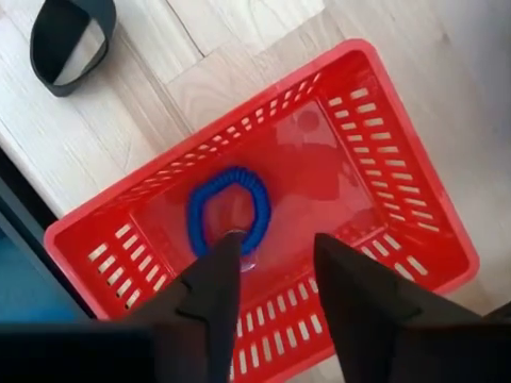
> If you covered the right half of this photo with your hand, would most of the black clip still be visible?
yes
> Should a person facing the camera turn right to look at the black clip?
yes
